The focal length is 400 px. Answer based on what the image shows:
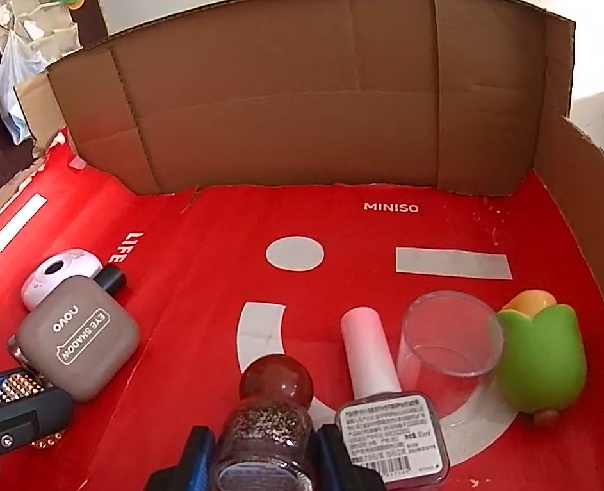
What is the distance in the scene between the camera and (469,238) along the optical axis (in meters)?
0.222

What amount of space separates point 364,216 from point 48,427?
208 mm

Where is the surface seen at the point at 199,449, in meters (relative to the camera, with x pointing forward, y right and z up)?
(0.091, -0.027, -0.053)

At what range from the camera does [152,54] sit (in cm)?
23.8

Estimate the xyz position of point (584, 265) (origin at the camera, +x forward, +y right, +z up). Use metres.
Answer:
(0.158, 0.139, -0.001)

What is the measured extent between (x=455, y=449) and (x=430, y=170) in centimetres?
18.5

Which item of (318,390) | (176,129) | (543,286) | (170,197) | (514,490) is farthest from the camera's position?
(170,197)

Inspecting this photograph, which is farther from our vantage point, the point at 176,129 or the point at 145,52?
the point at 176,129

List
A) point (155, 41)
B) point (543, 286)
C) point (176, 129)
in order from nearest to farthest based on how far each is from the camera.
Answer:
point (543, 286), point (155, 41), point (176, 129)

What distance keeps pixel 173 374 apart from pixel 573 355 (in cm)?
16.3

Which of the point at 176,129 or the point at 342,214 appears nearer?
the point at 342,214

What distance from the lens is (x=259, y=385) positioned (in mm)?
129

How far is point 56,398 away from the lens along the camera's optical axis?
126 mm

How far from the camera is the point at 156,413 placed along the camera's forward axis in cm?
14.2

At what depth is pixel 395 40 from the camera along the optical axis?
0.686 feet

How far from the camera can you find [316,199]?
26.6cm

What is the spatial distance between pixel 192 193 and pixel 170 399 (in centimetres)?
18.2

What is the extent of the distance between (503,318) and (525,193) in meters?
0.142

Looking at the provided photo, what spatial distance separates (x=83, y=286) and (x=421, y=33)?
22.9cm

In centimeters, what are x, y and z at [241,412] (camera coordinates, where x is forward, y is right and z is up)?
(10.5, -1.7, -4.8)

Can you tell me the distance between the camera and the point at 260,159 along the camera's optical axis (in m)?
0.278

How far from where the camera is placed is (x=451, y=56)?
0.206m

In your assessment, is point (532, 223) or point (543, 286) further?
point (532, 223)
